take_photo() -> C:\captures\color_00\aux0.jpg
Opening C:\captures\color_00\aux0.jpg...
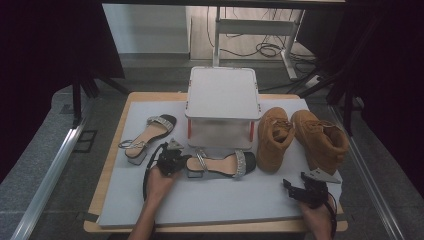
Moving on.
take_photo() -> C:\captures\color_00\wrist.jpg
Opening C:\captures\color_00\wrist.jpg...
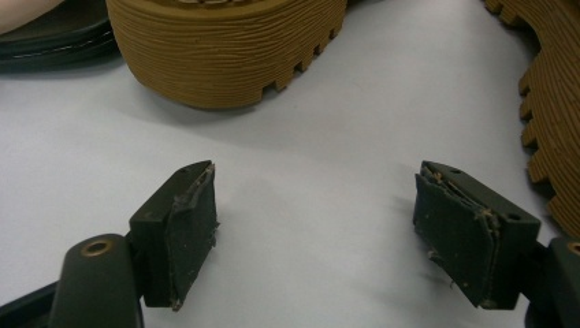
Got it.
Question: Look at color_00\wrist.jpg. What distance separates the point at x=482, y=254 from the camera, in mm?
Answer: Depth: 64 millimetres.

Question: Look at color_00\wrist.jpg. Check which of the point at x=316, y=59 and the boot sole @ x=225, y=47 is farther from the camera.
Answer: I'd go with the point at x=316, y=59.

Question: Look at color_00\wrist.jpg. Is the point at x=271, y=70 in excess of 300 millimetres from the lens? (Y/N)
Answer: N

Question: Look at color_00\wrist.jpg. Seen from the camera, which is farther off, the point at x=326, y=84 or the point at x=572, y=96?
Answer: The point at x=326, y=84, by depth.

